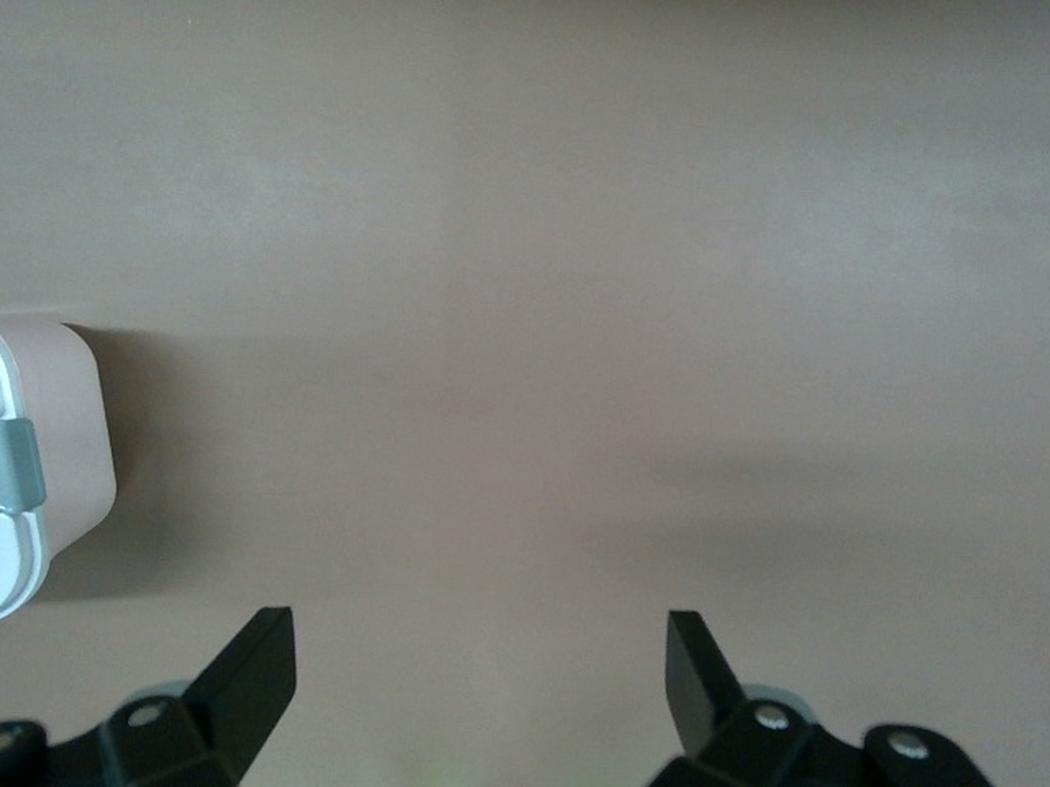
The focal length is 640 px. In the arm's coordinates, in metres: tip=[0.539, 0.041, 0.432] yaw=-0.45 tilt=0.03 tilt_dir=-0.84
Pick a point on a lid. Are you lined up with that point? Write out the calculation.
Lid: pixel (23, 533)
Going straight down, the gripper lands at: (499, 401)
Gap right in the image ≈ -0.337 m
Gap up in the image ≈ -0.067 m
Image right, in the arm's axes = (cos(yaw), sin(yaw)) = (cos(-0.45), sin(-0.45)) = (0.900, -0.435)
Image up, in the arm's axes = (-sin(yaw), cos(yaw)) = (0.435, 0.900)
Move = gap right × image right + gap up × image up = -0.337 × (0.900, -0.435) + (-0.067) × (0.435, 0.900) = (-0.332, 0.086) m
New position = tip + move = (0.539, 0.041) + (-0.332, 0.086) = (0.207, 0.127) m
Distance to move = √((-0.332)² + 0.086²) = 0.343 m
Lined up (within 0.02 m)? 0.343 ≥ 0.02, so no
